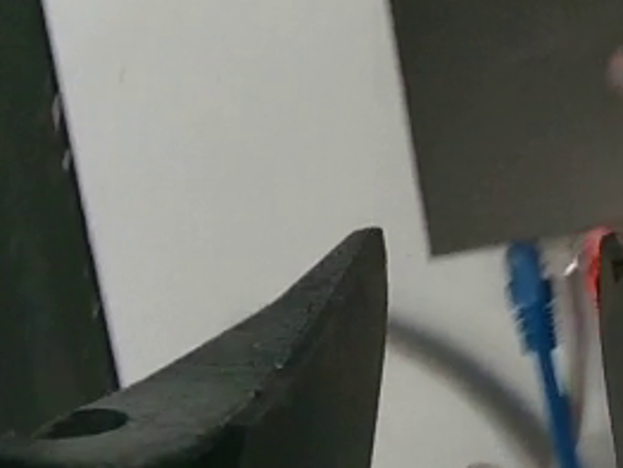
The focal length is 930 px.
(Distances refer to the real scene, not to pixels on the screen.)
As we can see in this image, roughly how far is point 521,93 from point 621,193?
0.04 metres

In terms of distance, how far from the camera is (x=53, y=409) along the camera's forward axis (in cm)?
52.4

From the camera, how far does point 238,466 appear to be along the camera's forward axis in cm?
6.9

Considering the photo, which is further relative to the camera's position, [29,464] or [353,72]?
[353,72]

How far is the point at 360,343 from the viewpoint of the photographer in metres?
0.12

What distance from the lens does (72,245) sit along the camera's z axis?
50.5 centimetres

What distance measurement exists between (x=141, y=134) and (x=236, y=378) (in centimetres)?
38.1

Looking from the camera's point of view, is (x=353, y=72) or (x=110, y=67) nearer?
(x=353, y=72)

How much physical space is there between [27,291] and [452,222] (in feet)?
1.03

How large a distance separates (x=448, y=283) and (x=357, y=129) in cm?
7.1

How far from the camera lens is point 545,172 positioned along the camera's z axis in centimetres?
26.6

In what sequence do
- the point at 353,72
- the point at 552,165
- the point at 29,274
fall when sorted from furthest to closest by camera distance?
1. the point at 29,274
2. the point at 353,72
3. the point at 552,165

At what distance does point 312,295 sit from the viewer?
11.6 centimetres

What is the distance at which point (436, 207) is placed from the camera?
296 millimetres

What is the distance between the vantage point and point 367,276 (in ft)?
0.42

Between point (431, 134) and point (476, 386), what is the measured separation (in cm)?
9.1

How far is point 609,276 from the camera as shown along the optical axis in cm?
12.3

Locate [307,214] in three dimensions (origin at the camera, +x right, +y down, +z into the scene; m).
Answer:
(0.000, -0.008, 0.380)

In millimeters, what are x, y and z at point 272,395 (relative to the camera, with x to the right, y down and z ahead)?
(-3, 14, 87)

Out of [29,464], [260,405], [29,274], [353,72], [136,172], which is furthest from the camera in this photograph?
[29,274]

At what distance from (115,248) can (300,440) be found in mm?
407

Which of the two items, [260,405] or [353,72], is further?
[353,72]

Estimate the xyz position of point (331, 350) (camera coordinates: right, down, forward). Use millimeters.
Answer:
(2, 12, 101)
